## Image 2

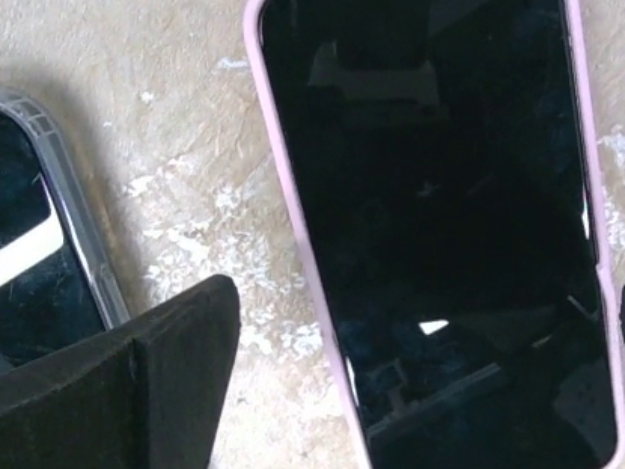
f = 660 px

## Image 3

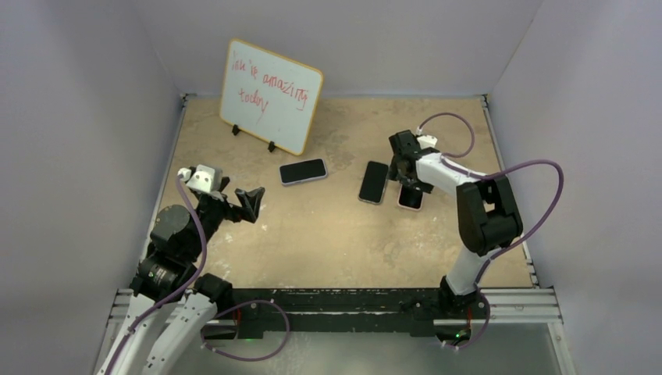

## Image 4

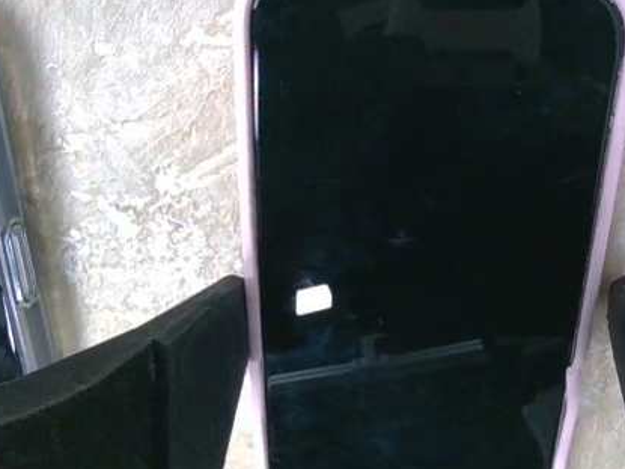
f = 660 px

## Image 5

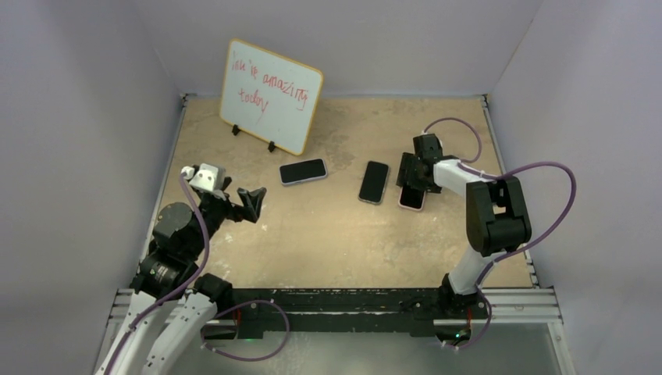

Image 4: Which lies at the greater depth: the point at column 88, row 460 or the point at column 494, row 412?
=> point at column 494, row 412
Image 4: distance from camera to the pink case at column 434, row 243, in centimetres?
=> 13.7
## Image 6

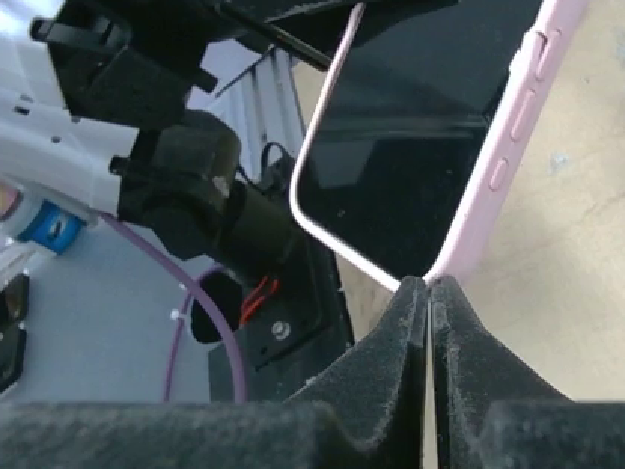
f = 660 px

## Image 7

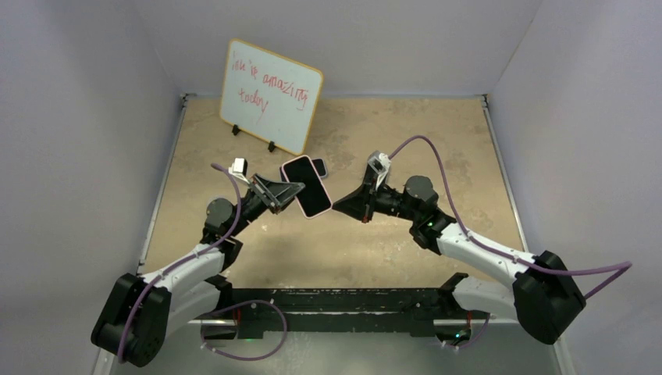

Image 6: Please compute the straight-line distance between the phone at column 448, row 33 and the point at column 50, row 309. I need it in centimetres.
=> 71.6
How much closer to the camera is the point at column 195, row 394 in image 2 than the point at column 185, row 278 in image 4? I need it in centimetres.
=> 3.3
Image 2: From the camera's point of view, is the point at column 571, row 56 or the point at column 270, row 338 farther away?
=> point at column 270, row 338
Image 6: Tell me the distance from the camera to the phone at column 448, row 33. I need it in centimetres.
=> 15.7
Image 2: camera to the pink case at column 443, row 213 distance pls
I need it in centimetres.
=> 16.0
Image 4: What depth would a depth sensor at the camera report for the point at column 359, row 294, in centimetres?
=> 14.5
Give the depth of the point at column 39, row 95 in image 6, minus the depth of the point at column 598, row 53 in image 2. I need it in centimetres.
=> 21.9
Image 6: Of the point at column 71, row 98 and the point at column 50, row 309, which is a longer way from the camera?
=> point at column 50, row 309
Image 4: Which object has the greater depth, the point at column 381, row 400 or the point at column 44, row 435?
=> point at column 381, row 400
